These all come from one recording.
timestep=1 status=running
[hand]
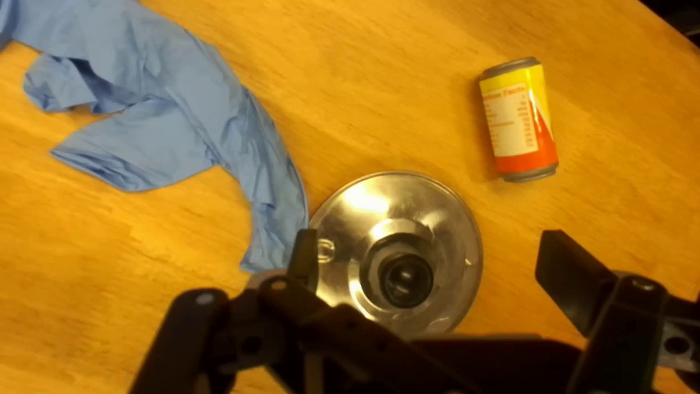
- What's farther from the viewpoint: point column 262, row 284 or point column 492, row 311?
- That would be point column 492, row 311.
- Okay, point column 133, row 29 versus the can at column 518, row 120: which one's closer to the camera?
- Looks like point column 133, row 29.
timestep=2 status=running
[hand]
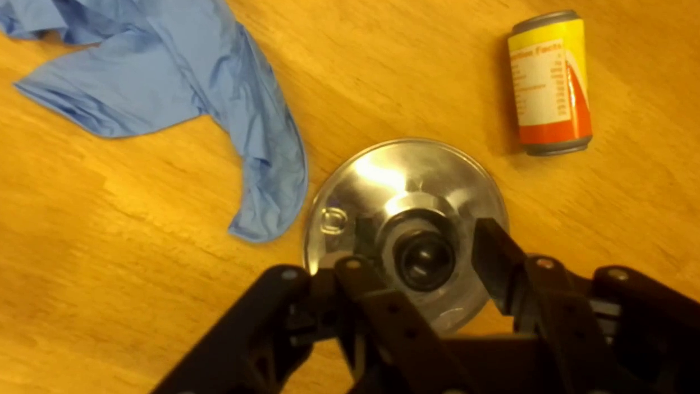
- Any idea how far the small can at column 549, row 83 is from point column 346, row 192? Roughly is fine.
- It's about 4 in.
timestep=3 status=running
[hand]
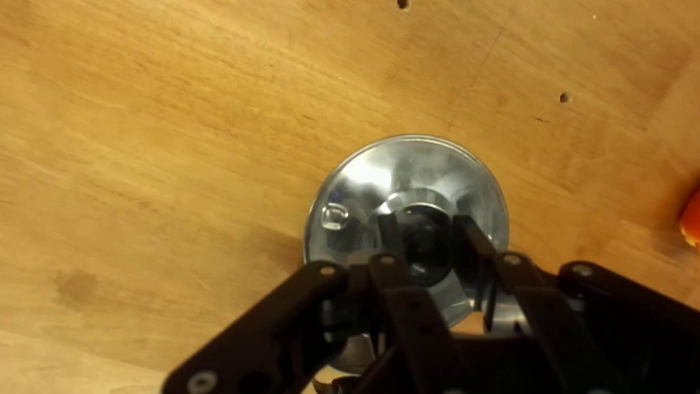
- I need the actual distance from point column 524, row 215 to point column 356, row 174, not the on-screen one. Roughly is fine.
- Estimated: 10 in.
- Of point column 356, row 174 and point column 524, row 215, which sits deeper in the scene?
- Looks like point column 524, row 215.
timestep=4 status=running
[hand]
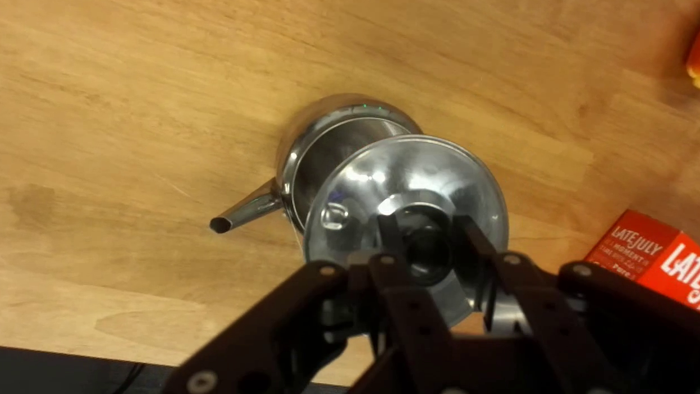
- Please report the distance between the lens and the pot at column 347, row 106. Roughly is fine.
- The depth is 11 in.
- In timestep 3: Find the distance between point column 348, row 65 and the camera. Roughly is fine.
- Point column 348, row 65 sits about 12 in away.
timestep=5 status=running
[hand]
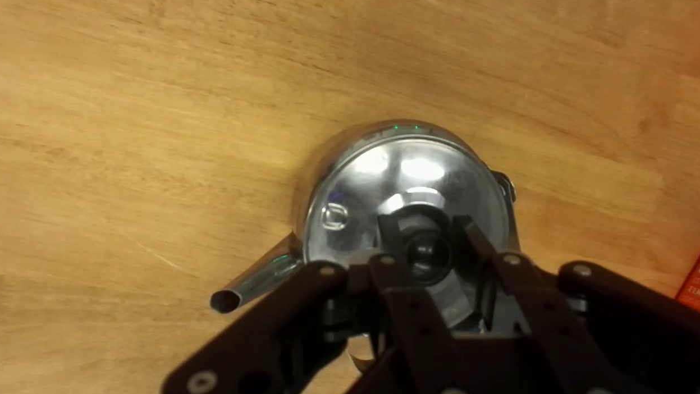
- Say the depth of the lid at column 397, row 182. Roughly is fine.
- I'd estimate 7 in.
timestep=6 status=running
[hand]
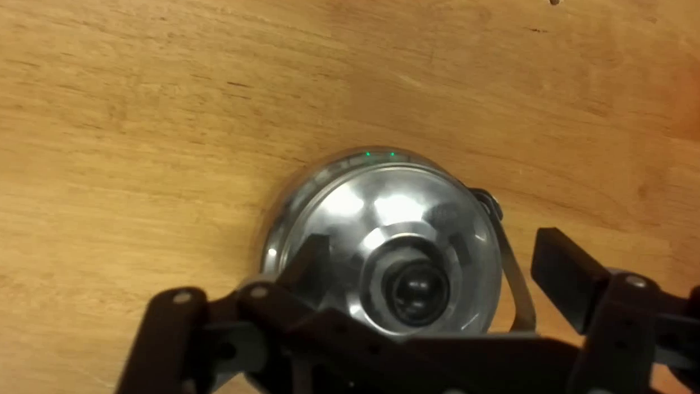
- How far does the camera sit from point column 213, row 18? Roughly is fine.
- Around 9 in.
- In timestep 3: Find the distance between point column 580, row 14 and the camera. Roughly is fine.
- About 13 in from the camera.
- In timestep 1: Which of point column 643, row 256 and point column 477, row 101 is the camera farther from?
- Point column 643, row 256.
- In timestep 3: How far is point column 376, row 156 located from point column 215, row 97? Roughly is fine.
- Close to 7 in.
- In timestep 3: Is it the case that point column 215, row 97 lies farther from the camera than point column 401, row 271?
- yes
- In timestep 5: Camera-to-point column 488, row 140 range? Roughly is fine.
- Around 11 in.
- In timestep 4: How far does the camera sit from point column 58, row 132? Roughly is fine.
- Approximately 12 in.
